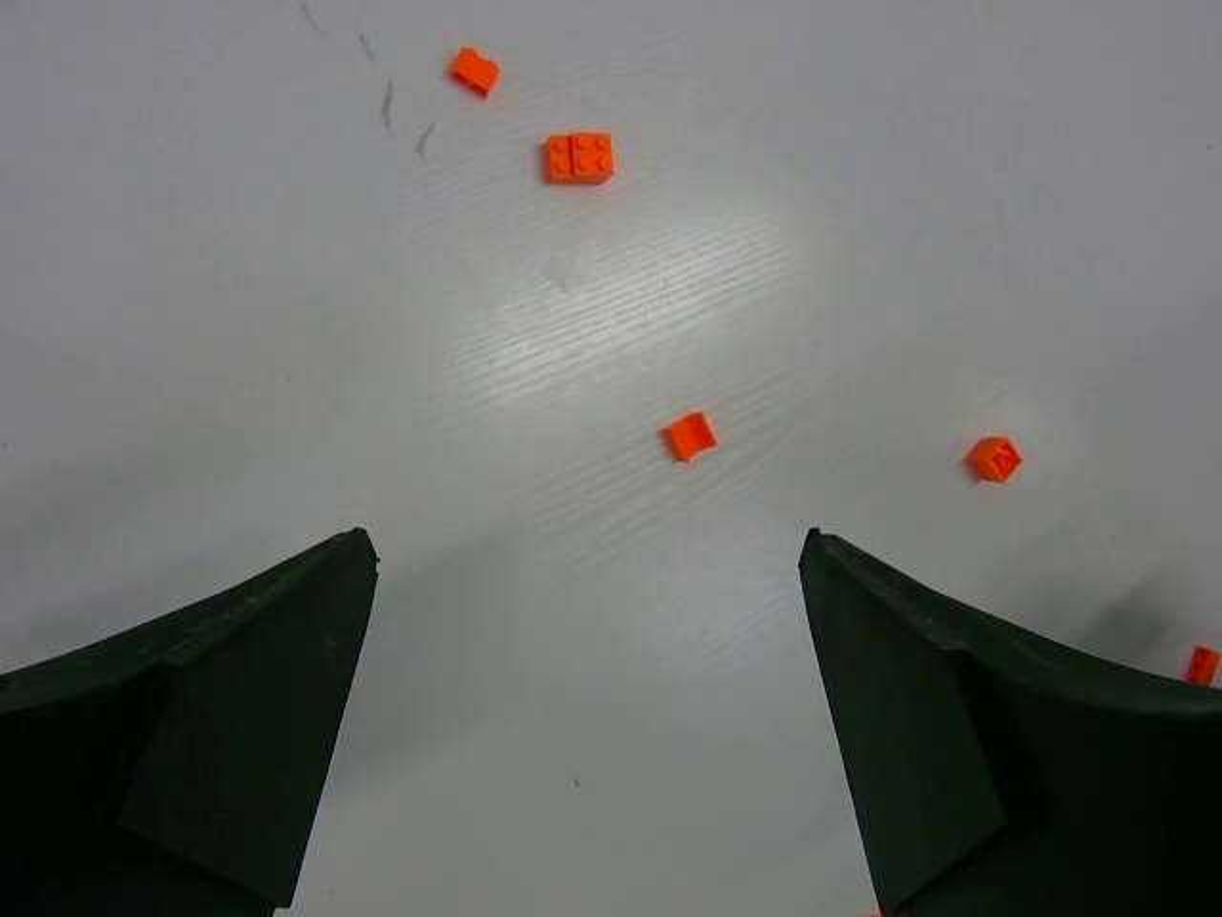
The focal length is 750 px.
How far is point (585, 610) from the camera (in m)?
0.305
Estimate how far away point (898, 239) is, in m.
0.346
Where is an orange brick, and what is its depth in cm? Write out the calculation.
Position in the image: (478, 71)
Edges: (454, 59), (496, 82)
Apparent size = √((496 - 454)² + (82 - 59)²) = 48 px
Actual size ≈ 1.7 cm
Distance from the camera = focal length × actual size / apparent size = 750 × 1.7 / 48 = 26.6 cm
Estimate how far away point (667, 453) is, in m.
0.314
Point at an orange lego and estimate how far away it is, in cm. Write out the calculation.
Position in the image: (995, 459)
Edges: (978, 442), (1011, 476)
Apparent size = √((1011 - 978)² + (476 - 442)²) = 47 px
Actual size ≈ 2.2 cm
Distance from the camera = focal length × actual size / apparent size = 750 × 2.2 / 47 = 35.1 cm
